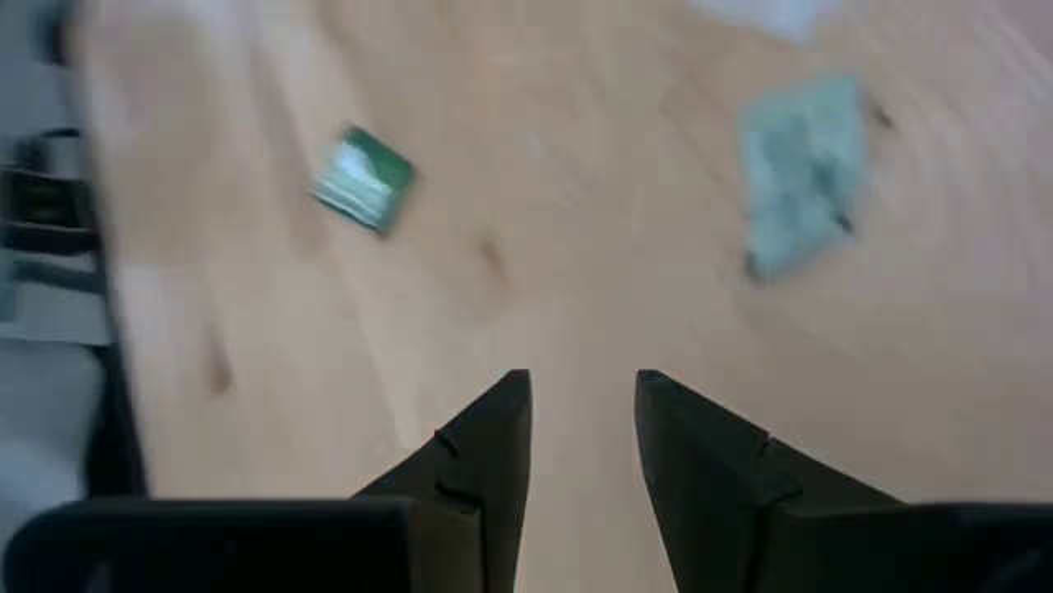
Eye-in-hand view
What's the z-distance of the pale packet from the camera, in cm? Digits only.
15.2
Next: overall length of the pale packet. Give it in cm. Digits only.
5.1
